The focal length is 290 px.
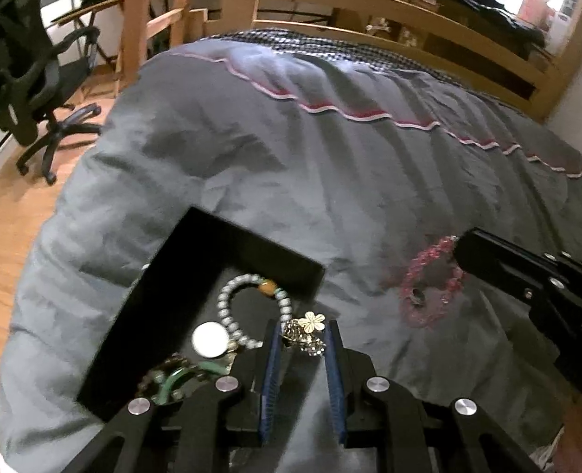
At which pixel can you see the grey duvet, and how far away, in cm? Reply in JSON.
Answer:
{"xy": [353, 168], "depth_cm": 33.5}

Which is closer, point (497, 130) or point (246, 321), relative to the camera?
point (246, 321)

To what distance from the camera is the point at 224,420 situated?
0.064 meters

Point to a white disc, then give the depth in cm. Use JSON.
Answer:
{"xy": [210, 338], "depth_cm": 22.0}

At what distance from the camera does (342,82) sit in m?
0.448

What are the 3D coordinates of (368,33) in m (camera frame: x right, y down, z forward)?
(0.443, -1.244, 1.372)

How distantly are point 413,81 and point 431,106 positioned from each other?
11.3 centimetres

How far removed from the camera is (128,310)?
0.166 m

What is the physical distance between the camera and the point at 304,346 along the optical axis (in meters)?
0.117

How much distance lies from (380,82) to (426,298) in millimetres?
422

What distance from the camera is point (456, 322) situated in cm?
25.9

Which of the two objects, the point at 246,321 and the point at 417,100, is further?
the point at 417,100

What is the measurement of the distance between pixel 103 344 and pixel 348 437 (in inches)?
6.27

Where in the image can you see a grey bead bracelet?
[251, 310]

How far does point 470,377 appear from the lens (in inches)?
8.76

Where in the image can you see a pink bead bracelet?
(430, 286)

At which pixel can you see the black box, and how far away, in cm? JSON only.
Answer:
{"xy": [158, 298], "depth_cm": 19.8}

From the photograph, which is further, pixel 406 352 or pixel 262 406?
pixel 406 352

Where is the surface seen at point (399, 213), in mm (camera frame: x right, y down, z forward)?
(124, -28, 311)

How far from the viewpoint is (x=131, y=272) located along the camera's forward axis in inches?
8.42

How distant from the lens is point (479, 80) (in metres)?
0.698

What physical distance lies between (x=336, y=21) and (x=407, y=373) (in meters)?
1.779
